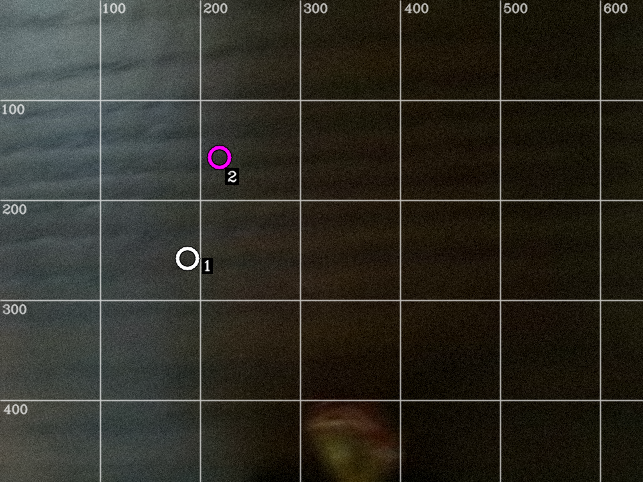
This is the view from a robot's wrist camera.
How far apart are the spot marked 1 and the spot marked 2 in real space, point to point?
around 1.3 cm
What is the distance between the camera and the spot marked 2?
around 7.6 cm
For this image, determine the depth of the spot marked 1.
around 8.0 cm
